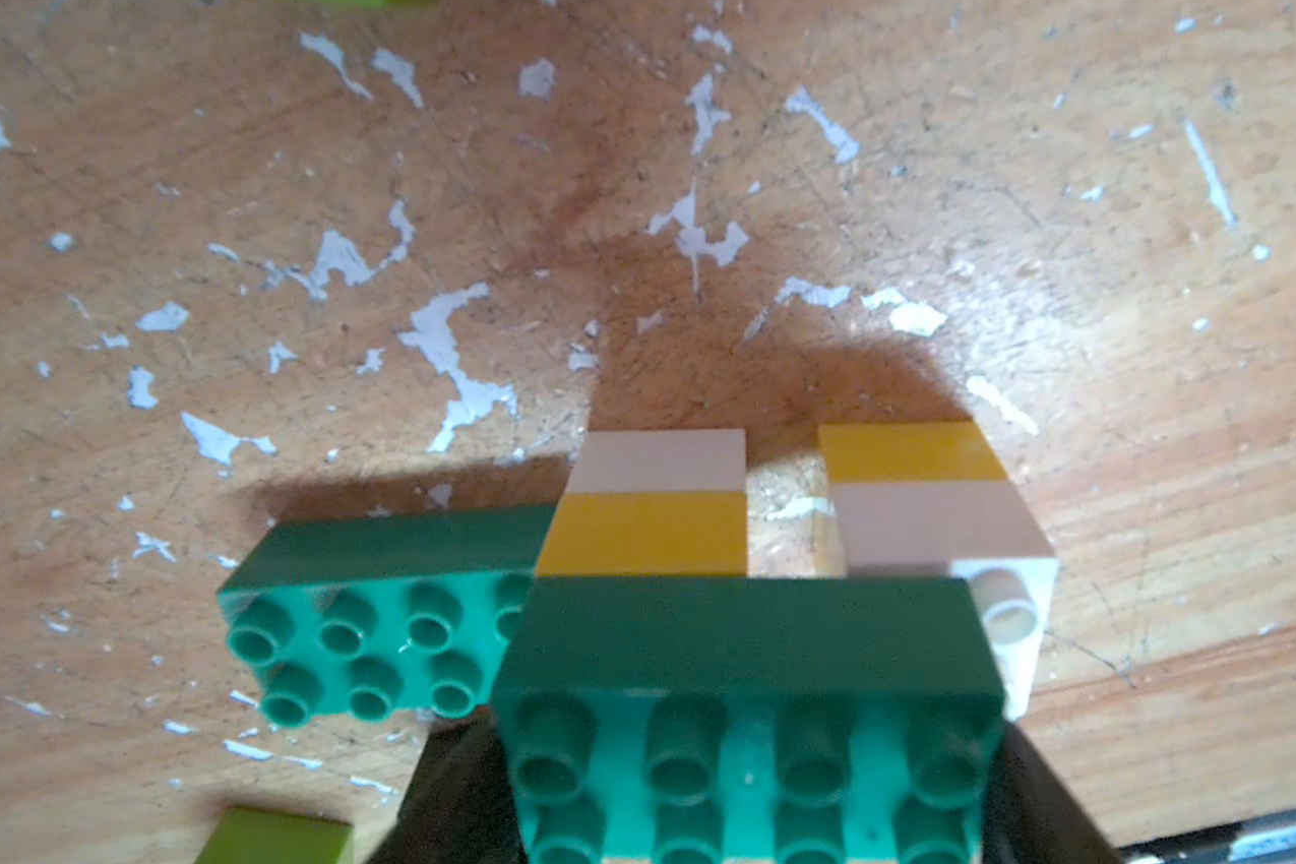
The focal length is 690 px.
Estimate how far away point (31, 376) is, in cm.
12.6
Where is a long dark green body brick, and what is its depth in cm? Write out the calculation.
Location: (725, 718)
Edge pixels: (501, 732), (1000, 734)
Apparent span = √((1000 - 501)² + (734 - 732)²) = 499 px
True span ≈ 6.1 cm
Distance from the camera = focal length × true span / apparent span = 690 × 6.1 / 499 = 8.4 cm
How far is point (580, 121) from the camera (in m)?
0.110
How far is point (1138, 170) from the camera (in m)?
0.115
